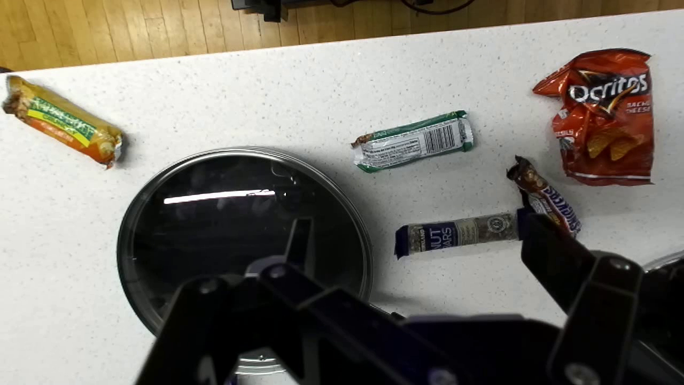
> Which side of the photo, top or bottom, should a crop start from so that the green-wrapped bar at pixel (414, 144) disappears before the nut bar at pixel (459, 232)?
Top
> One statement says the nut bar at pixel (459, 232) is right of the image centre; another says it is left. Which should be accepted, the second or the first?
The first
